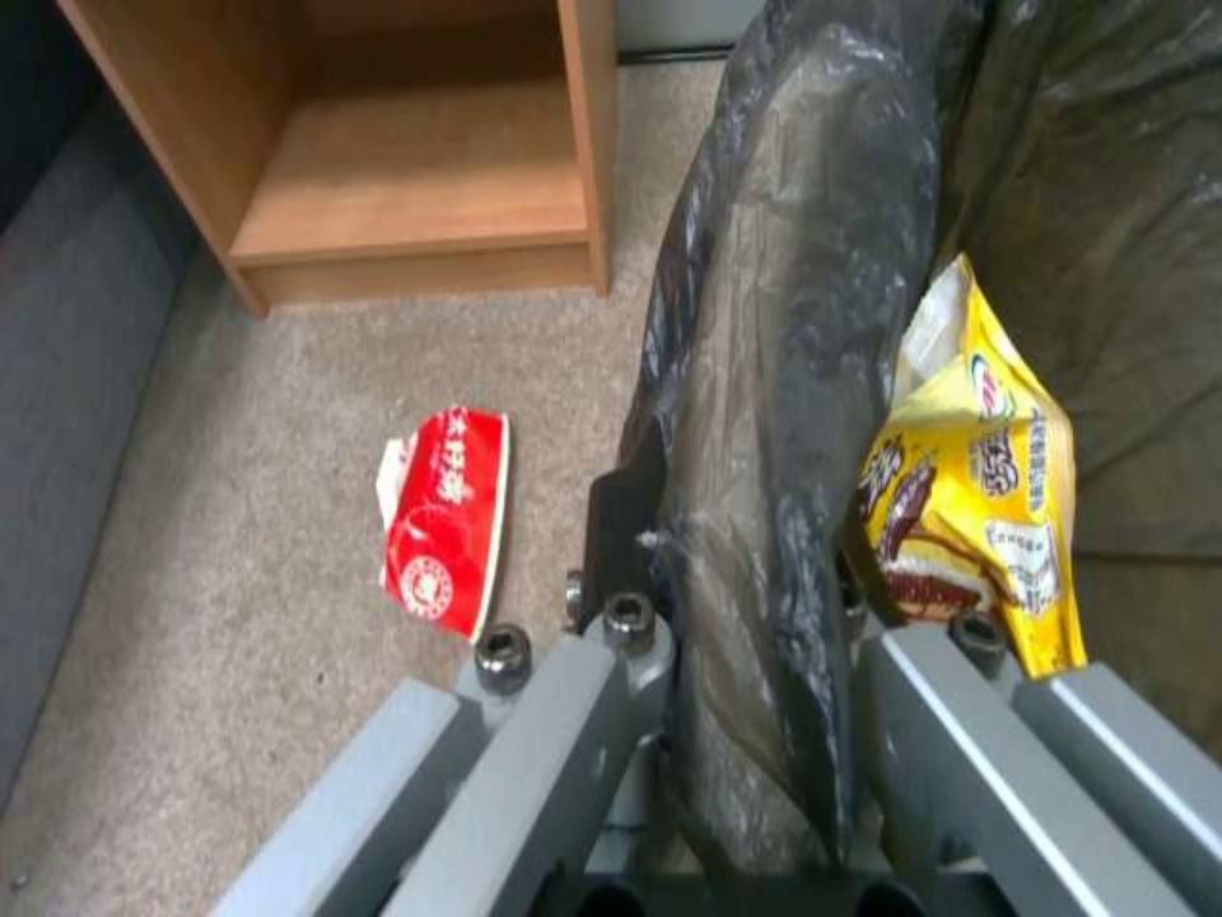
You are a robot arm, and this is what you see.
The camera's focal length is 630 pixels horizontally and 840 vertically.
**Question:** With the gripper opened to 0.2 metres, will the red-and-white wrapper fit between the fingers? (yes/no)
**Answer:** Yes

**Question:** Depth of the red-and-white wrapper from the viewer? No need to be exact.
**Answer:** ~0.53 metres

